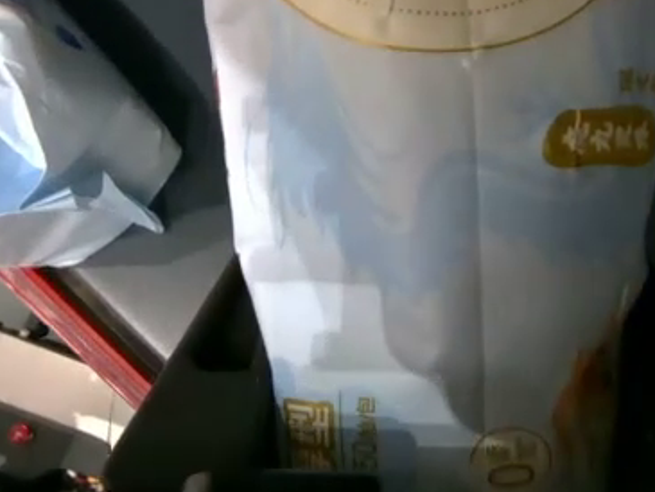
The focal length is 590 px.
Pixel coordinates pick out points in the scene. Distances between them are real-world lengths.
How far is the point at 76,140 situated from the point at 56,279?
106mm

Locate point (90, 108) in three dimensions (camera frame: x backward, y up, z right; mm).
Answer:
(-175, 40, -68)

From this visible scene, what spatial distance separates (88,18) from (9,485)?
0.856 meters

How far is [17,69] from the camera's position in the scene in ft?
0.506

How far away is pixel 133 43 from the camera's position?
258mm

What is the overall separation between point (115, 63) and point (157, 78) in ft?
0.061

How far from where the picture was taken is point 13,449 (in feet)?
3.018

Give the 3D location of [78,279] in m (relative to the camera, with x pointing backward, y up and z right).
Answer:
(-0.253, -0.013, -0.101)

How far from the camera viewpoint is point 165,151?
0.236 m

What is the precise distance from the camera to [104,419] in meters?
0.922

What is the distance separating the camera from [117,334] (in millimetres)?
255

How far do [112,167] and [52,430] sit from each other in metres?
0.873

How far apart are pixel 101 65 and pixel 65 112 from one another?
0.047m

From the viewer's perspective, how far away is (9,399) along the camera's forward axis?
3.152ft

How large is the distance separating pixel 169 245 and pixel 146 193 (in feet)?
0.081

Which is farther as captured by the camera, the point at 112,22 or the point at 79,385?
the point at 79,385

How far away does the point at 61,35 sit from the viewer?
0.186m

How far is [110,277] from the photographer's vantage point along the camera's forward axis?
249 mm

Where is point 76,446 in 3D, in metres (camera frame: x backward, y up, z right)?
(-0.943, -0.299, -0.374)
